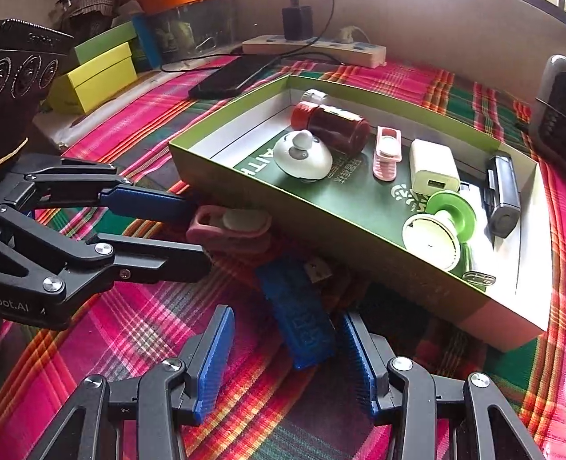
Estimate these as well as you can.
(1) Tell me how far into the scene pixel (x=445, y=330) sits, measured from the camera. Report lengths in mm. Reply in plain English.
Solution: Pixel (x=445, y=330) has a depth from the camera of 112 millimetres.
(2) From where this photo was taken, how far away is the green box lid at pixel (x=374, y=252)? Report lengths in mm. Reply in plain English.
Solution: The range from the camera to the green box lid at pixel (x=374, y=252) is 116 millimetres.
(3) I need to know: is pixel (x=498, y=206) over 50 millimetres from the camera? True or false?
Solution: true
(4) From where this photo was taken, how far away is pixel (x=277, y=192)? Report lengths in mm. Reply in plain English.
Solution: Looking through the camera, pixel (x=277, y=192) is about 131 millimetres away.
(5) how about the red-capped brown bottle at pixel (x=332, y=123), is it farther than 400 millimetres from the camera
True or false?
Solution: false
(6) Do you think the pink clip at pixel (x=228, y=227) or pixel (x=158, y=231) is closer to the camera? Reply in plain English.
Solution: The pink clip at pixel (x=228, y=227) and pixel (x=158, y=231) differ in depth, and the closer of them is the pink clip at pixel (x=228, y=227).
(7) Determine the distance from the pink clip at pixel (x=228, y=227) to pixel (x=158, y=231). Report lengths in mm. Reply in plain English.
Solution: Going straight from the pink clip at pixel (x=228, y=227) to pixel (x=158, y=231) covers 65 millimetres.
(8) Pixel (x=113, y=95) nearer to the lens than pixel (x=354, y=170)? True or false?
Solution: false
